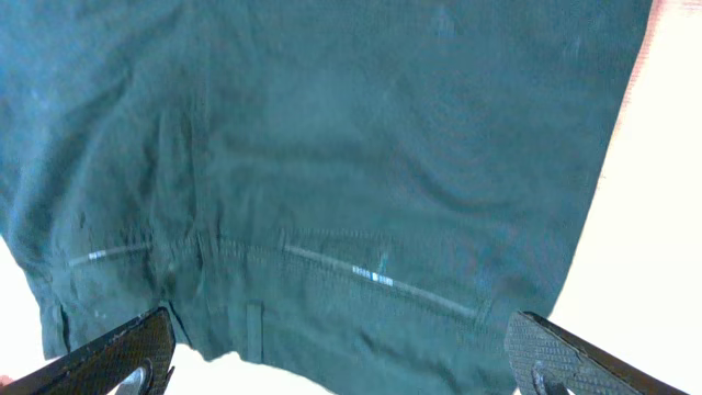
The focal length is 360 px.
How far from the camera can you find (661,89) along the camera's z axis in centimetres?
16.2

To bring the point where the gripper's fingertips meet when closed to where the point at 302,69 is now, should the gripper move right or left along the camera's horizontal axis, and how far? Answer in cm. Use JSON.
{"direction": "left", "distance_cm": 2.9}

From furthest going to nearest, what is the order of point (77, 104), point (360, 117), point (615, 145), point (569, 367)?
point (77, 104) > point (360, 117) > point (615, 145) > point (569, 367)

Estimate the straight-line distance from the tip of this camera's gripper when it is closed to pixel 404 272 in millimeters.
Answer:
131

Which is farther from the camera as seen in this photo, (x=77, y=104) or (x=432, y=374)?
(x=77, y=104)

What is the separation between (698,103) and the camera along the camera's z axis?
0.520ft

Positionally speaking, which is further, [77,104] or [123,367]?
[77,104]

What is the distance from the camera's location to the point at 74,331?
350 mm

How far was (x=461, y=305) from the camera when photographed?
21.1 cm

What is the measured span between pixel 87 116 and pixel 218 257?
0.17m

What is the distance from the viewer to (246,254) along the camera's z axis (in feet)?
0.86

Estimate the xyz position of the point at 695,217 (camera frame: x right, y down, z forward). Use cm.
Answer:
(16.3, 1.0, 16.5)

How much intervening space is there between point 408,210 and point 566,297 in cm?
9.7

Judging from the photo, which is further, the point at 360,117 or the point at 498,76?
the point at 360,117

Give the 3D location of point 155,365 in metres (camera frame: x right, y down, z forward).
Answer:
(-0.046, 0.041, 0.085)

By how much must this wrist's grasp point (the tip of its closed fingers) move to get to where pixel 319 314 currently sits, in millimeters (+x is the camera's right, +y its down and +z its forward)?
(-19, 47, 153)

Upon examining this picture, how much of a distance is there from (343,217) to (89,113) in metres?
0.24

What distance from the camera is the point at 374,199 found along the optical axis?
221 mm

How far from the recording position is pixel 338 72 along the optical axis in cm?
21.7

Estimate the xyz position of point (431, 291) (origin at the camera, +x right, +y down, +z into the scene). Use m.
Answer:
(0.051, 0.058, 0.217)

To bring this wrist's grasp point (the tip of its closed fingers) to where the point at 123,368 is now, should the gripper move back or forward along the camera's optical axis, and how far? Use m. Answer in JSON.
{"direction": "back", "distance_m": 0.022}

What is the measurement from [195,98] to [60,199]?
0.18 metres

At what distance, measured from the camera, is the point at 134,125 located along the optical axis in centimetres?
28.4

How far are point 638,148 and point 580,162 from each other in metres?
0.03

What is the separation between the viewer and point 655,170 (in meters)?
0.17

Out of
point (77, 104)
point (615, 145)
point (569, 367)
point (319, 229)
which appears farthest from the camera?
point (77, 104)

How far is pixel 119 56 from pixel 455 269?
0.976 feet
